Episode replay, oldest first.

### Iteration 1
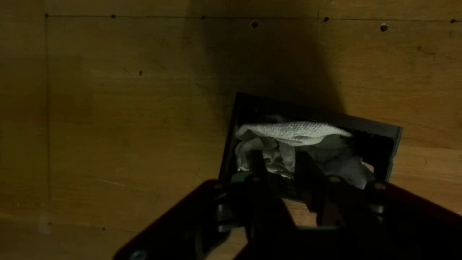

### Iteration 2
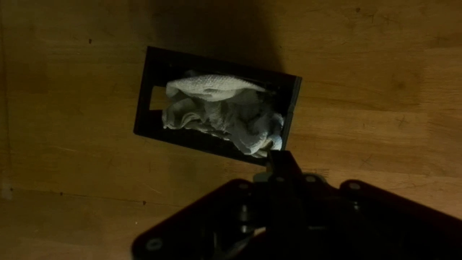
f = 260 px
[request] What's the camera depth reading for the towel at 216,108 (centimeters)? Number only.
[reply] 25
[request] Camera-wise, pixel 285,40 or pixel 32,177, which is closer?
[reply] pixel 285,40
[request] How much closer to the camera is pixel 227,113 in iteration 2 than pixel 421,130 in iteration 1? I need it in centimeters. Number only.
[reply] 8
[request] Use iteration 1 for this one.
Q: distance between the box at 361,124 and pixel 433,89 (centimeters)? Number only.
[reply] 19
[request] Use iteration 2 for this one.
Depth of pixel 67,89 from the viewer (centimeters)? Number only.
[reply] 39
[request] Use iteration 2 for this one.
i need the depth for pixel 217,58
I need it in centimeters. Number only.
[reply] 35
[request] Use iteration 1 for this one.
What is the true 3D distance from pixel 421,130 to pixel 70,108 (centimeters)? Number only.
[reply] 47
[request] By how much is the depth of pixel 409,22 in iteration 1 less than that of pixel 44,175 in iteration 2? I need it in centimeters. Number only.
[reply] 8
